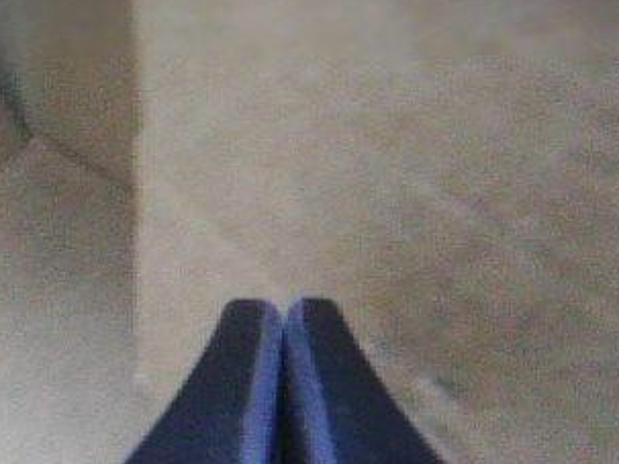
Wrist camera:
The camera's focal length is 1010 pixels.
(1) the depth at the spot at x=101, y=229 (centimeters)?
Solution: 34.5 cm
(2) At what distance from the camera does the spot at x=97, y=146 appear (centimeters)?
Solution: 35.3 cm
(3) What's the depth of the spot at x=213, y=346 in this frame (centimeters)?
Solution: 10.6 cm
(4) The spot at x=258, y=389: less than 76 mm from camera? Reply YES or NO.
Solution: NO
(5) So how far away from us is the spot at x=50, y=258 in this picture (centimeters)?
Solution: 34.1 cm
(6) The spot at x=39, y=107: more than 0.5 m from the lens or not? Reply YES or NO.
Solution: NO
